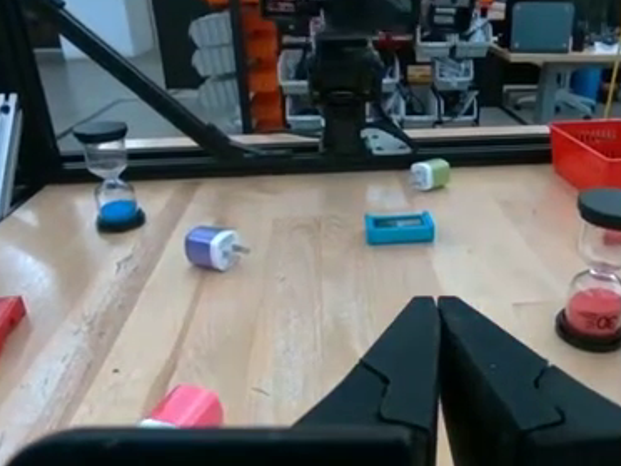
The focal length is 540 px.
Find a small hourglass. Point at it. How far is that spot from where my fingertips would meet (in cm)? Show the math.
Where the fingertips would meet: pixel (434, 316), depth ≈ 10.9 cm
Small hourglass: pixel (102, 136), depth ≈ 48.6 cm
Ahead = object depth − fingertip depth = 48.6 − 10.9 = 37.7 cm
Right of the fingertips ≈ -26.3 cm
Down from the fingertips ≈ -9.8 cm
Distance = √(ahead² + right² + down²) = √(37.7² + (-26.3)² + (-9.8)²) = 47.0 cm
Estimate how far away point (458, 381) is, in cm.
8.4
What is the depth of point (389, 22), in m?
0.402
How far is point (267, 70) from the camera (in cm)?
234.5
